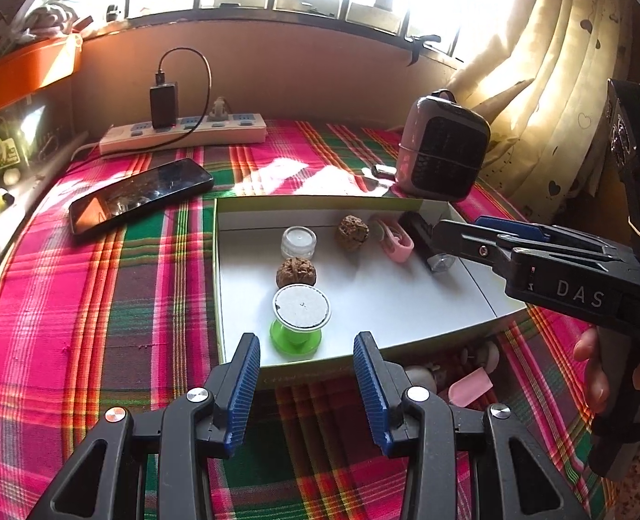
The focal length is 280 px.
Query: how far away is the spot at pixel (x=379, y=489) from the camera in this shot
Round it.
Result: 0.12 metres
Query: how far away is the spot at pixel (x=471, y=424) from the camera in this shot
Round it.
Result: 0.07 metres
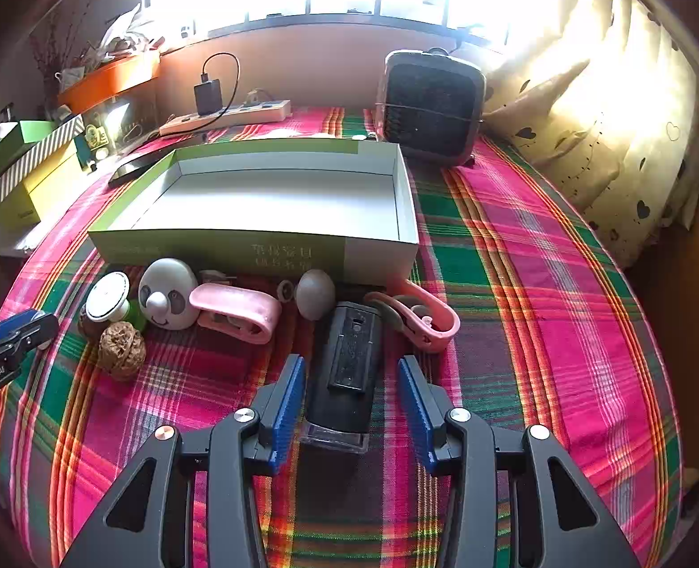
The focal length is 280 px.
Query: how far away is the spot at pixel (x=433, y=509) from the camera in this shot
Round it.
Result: 0.08 metres
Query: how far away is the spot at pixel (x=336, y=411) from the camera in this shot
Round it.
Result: 0.10 metres
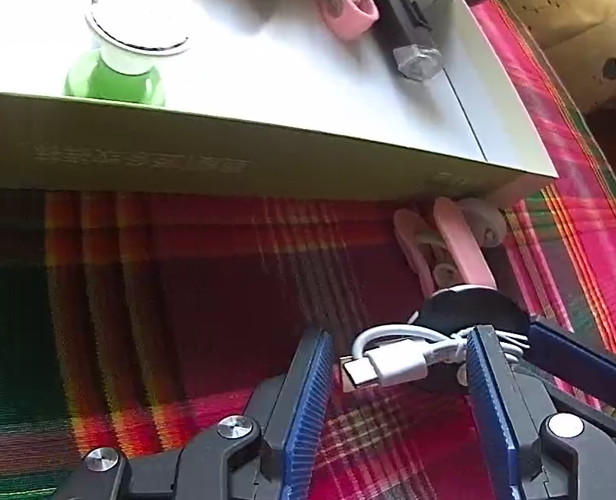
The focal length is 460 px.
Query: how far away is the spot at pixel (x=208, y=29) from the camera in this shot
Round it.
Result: 0.16 metres
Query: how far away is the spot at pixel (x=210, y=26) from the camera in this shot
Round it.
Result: 0.16 metres
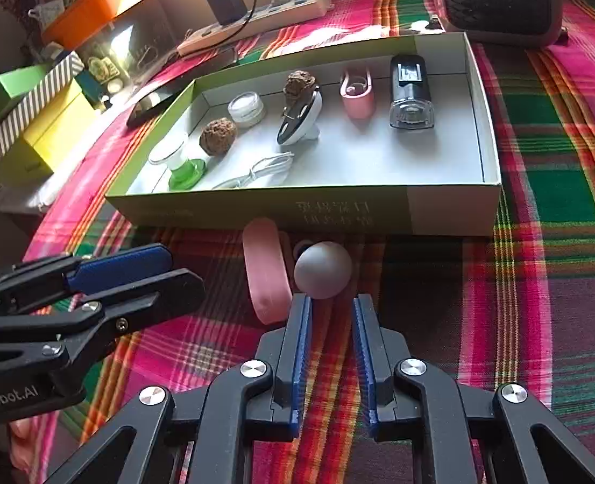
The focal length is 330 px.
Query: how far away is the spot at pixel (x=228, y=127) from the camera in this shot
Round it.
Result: 0.23 metres
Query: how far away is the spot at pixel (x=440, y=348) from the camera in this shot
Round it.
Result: 0.12 metres
